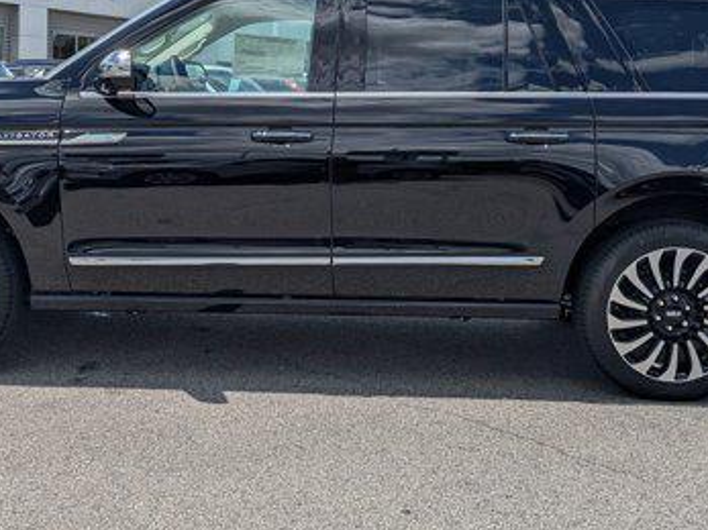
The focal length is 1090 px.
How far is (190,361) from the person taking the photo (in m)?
5.37

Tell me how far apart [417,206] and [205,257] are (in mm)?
959

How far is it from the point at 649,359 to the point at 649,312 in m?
0.21

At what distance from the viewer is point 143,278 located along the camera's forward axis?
485 centimetres

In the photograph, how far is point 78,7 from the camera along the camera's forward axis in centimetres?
4182

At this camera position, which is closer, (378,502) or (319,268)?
(378,502)

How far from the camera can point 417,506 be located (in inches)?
146

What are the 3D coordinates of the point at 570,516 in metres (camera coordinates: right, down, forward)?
(0.71, 0.82, 3.68)

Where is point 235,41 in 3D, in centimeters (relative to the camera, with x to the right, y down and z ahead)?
(-54, -102, 492)

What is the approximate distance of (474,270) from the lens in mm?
4825

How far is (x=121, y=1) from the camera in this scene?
44.1 m

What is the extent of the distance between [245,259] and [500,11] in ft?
5.26

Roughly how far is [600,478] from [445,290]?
1.16m

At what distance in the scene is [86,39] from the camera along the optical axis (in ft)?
142

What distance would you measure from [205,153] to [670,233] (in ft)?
6.79

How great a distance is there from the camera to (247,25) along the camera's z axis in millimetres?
4918

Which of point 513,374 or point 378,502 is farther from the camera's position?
point 513,374

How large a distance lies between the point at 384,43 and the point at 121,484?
7.30ft

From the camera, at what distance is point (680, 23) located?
488cm

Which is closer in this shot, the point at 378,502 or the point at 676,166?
the point at 378,502

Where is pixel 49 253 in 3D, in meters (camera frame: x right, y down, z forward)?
(-1.35, -0.05, 4.85)
